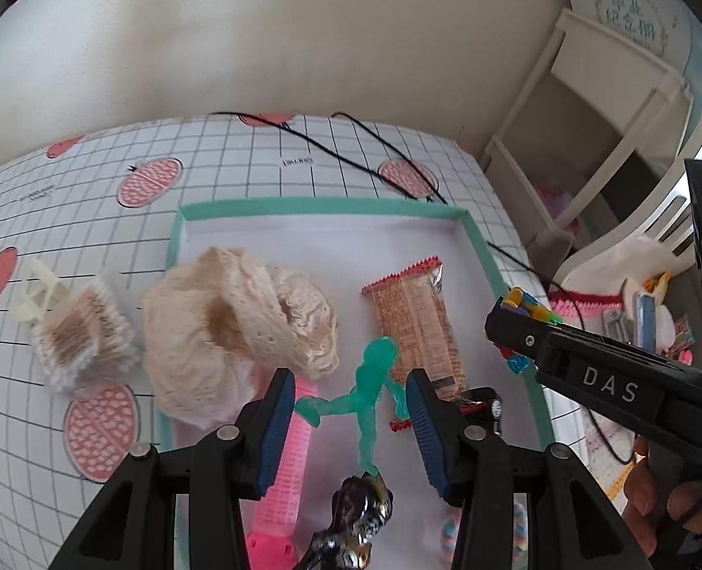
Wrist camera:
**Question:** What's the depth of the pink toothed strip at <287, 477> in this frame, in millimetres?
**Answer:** Approx. 115 millimetres.

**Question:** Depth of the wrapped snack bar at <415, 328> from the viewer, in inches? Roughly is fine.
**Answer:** Approx. 7 inches.

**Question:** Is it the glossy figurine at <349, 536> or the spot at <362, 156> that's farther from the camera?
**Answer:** The spot at <362, 156>.

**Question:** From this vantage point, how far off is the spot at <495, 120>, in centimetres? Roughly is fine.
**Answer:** Approx. 40 centimetres.

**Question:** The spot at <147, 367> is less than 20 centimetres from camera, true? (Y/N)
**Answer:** Y.

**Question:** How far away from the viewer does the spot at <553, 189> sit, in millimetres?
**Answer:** Approx. 423 millimetres.

